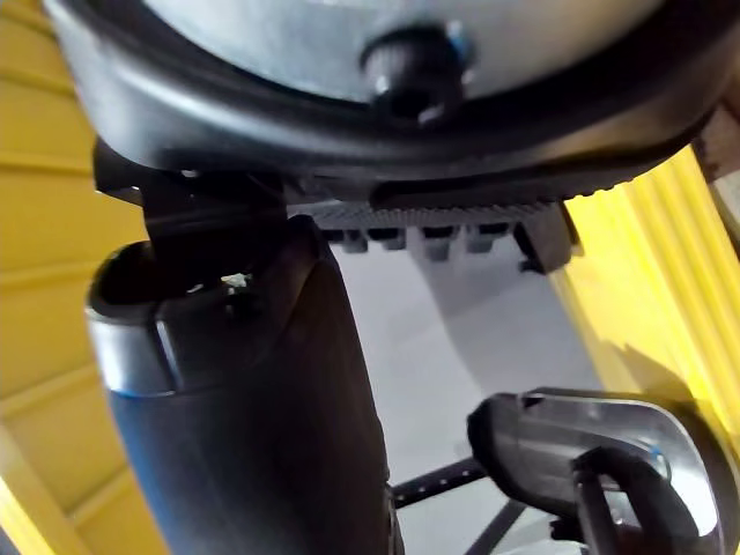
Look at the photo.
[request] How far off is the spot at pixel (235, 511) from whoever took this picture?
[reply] 62 millimeters.
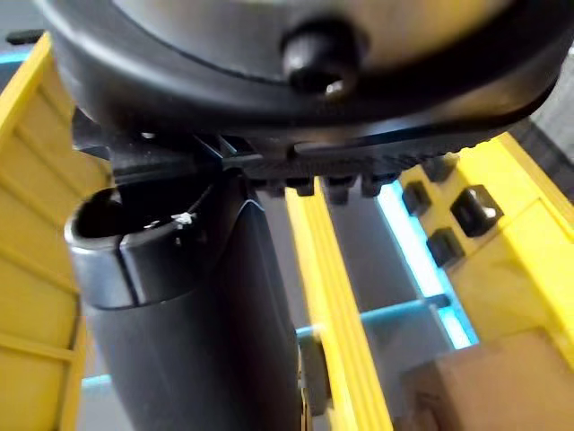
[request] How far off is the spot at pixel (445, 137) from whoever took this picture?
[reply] 63 millimeters.
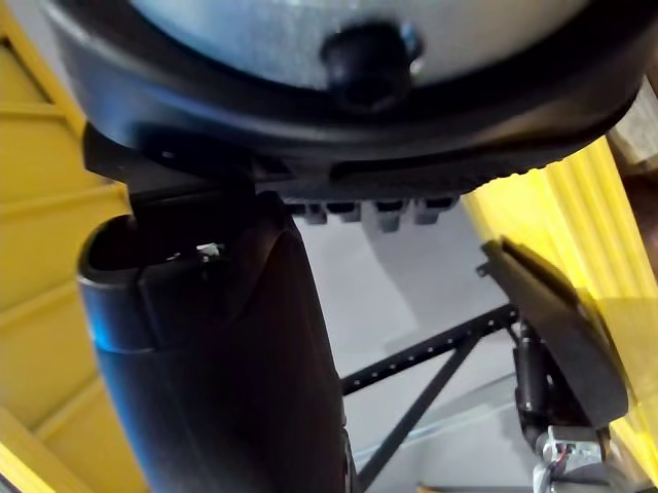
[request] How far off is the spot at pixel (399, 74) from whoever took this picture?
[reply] 51 millimeters.
